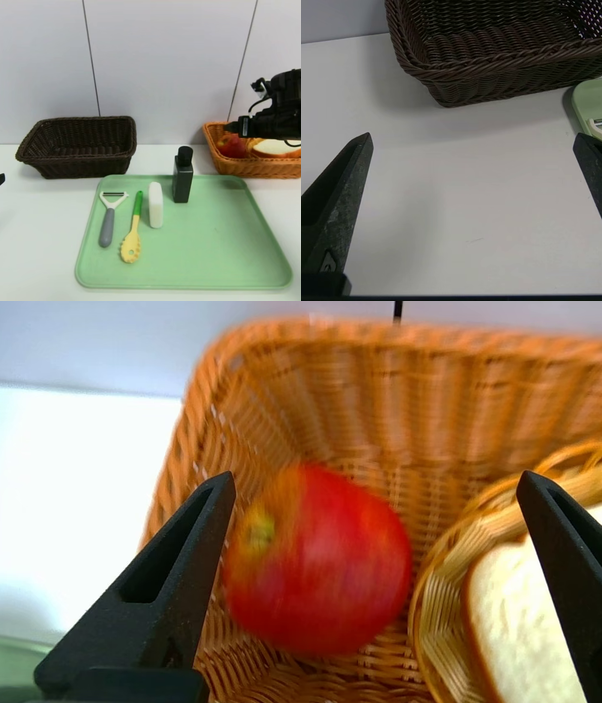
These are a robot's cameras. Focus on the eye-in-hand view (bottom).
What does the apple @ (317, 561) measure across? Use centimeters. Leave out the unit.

7.3

